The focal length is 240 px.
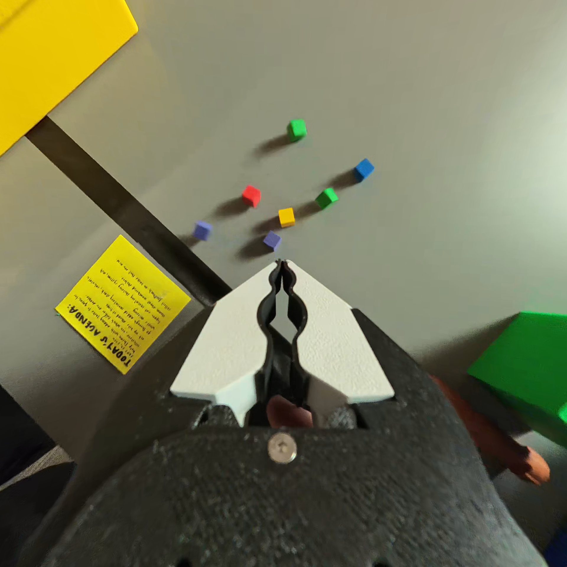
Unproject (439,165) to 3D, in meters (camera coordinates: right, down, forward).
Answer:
(0.117, -0.088, 0.178)

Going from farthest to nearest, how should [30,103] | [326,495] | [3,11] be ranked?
1. [30,103]
2. [3,11]
3. [326,495]

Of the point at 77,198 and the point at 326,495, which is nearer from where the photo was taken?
the point at 326,495

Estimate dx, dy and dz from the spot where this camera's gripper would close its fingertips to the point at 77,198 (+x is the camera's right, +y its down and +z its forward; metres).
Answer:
(-0.165, -0.053, 0.037)

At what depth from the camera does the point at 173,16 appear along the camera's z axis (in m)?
0.191

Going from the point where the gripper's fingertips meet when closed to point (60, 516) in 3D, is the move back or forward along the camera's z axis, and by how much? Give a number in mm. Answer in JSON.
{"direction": "back", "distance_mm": 109}

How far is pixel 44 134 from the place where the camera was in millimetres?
192

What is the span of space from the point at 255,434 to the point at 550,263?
0.777 feet

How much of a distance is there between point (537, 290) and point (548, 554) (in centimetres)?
18.0

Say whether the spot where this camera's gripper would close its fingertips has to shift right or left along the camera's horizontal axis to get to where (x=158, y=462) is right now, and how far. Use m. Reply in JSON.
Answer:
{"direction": "left", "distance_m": 0.025}

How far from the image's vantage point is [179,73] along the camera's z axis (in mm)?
189

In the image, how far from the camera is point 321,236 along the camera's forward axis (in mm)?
181

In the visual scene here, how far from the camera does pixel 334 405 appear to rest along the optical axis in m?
0.067

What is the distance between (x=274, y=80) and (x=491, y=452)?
307mm

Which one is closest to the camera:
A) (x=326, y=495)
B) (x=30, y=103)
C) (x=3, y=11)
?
(x=326, y=495)

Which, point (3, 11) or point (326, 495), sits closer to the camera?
point (326, 495)

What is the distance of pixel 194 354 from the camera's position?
75mm

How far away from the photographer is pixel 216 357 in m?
0.074

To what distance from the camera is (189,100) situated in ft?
0.618

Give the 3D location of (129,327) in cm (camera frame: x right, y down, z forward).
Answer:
(-12.0, 3.4, 18.5)

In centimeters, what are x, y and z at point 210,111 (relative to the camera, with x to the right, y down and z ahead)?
(-5.7, -13.6, 18.7)

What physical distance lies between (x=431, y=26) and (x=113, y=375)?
14.23 inches

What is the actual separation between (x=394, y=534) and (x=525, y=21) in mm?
318

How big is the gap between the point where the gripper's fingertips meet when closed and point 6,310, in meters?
0.227

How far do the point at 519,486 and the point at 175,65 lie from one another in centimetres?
40.6

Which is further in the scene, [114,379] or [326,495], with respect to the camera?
[114,379]

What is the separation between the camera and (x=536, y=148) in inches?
6.87
